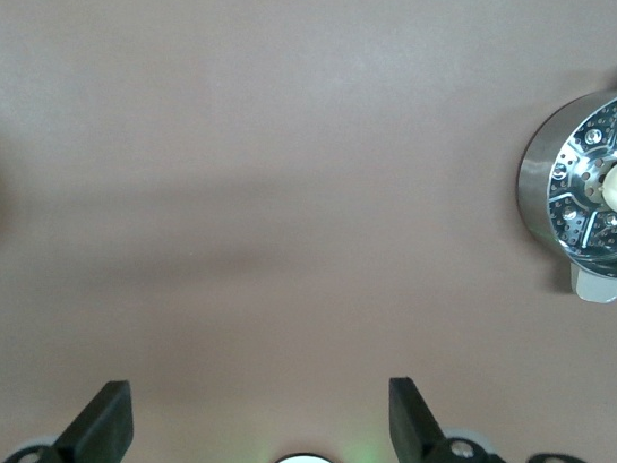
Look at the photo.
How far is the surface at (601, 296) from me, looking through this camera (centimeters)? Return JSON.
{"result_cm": 60.1}
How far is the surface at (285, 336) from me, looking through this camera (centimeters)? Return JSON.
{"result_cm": 66.8}
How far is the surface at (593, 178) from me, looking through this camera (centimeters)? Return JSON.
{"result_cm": 61.0}
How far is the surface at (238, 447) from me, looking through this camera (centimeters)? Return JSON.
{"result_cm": 72.2}
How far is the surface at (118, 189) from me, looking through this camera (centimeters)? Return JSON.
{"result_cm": 60.8}
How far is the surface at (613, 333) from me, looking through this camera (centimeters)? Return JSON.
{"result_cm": 66.7}
